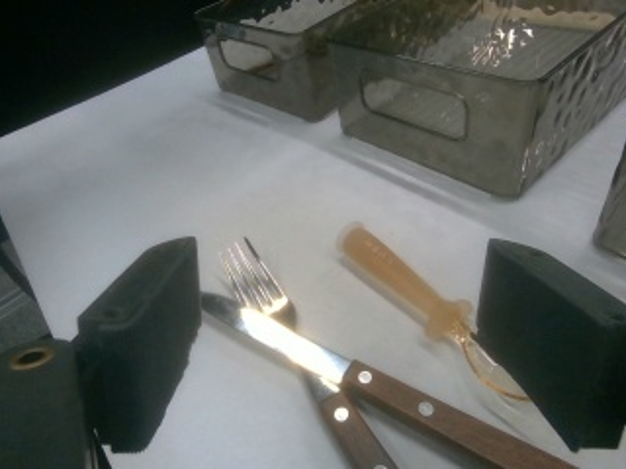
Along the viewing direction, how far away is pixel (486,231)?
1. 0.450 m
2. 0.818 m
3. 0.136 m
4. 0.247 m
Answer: 4. 0.247 m
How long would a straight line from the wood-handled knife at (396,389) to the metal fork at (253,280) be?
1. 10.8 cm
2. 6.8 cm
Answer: 1. 10.8 cm
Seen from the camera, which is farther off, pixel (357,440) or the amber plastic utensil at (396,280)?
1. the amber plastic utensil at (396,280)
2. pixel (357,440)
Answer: 1. the amber plastic utensil at (396,280)
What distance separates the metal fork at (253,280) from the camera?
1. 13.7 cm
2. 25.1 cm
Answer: 2. 25.1 cm
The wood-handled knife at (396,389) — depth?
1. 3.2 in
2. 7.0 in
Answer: 2. 7.0 in
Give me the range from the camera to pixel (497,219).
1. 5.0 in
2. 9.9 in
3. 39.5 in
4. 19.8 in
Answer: 2. 9.9 in
